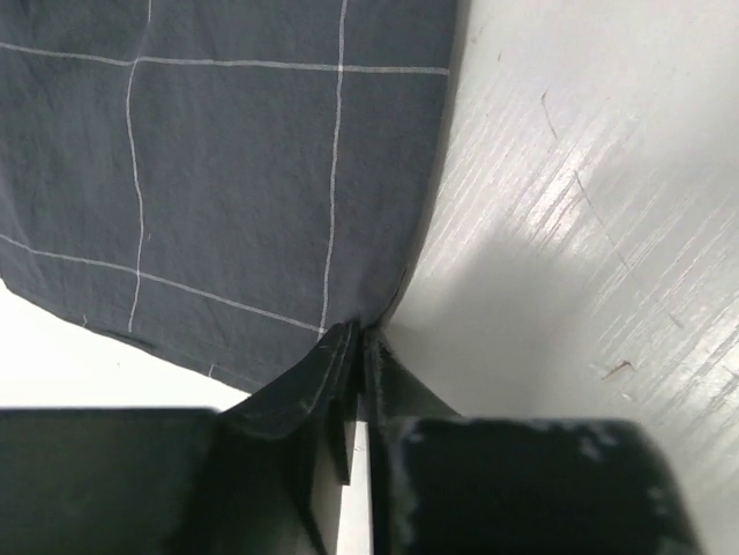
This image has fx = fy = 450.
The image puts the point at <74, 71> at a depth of 0.193 m.
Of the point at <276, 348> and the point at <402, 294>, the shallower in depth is the point at <402, 294>.
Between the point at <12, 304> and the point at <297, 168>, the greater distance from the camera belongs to the point at <12, 304>.
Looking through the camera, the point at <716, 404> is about 0.106 m away.
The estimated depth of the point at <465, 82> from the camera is 0.121 m.
